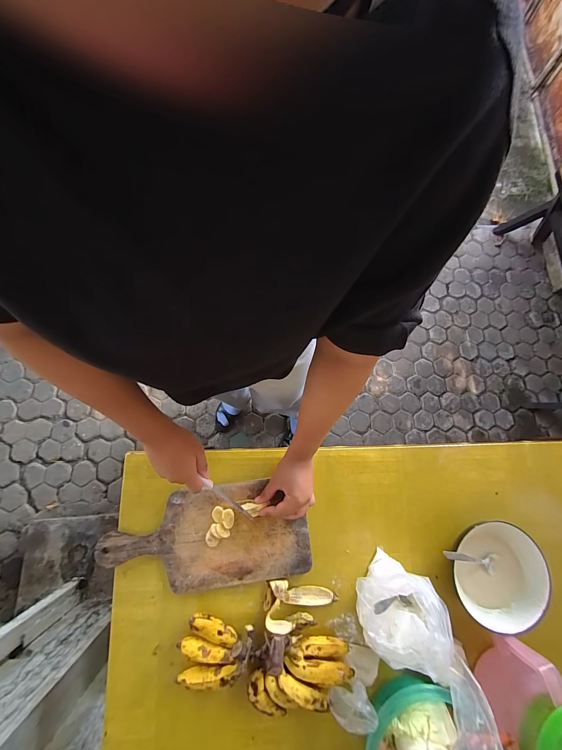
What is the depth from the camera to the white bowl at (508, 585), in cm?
53.5
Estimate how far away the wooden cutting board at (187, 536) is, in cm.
53.8
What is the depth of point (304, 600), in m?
0.51
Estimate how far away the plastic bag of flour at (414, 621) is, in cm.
48.6
